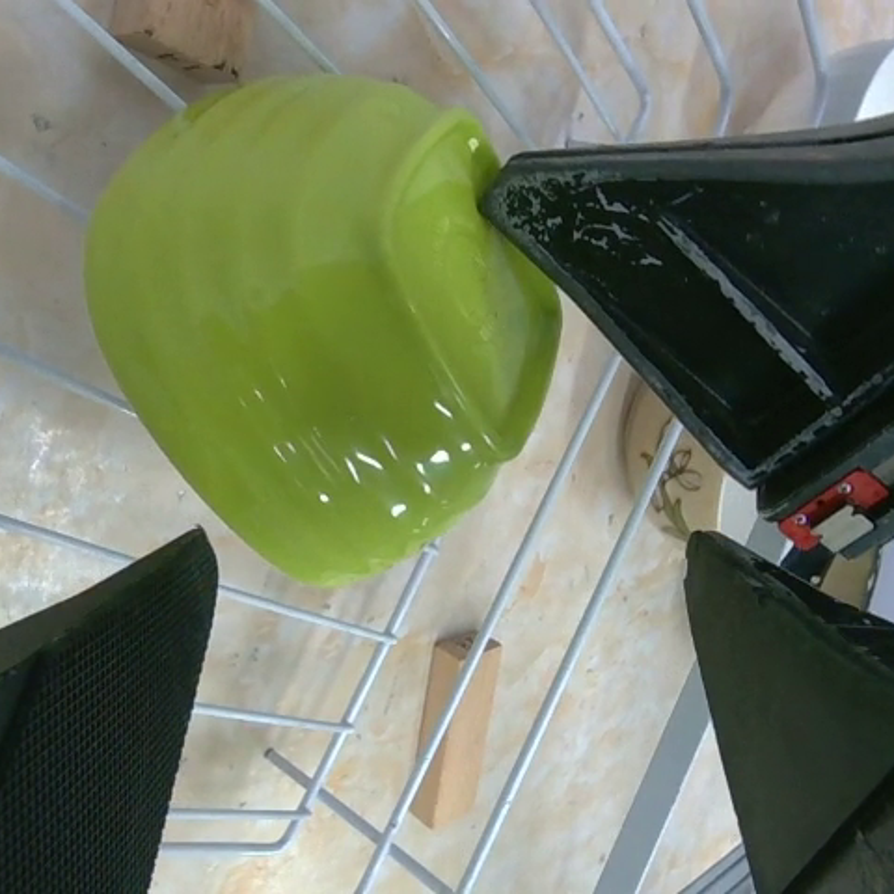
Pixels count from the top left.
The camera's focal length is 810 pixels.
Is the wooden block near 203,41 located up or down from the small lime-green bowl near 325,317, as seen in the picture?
Up
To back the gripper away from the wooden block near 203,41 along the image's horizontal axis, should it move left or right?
Right
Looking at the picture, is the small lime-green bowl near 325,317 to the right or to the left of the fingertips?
Left
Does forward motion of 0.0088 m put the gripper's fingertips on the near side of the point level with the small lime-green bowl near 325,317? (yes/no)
Yes
